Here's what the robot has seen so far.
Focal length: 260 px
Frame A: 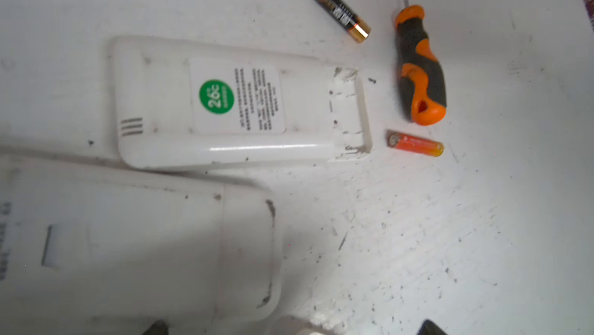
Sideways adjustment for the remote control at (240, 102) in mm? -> 22 mm left.
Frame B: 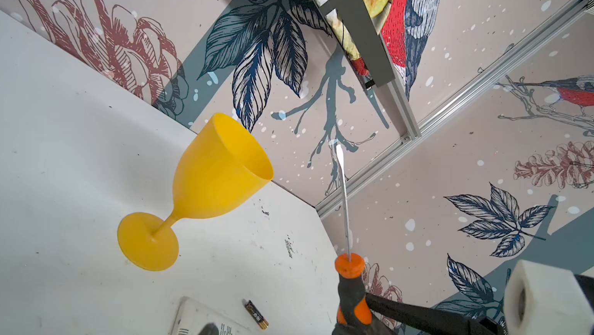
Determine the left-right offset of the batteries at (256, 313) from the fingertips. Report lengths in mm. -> 48 mm left.
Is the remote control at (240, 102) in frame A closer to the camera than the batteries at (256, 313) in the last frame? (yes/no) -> Yes.
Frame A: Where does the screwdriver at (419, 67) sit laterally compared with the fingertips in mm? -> 86 mm right.
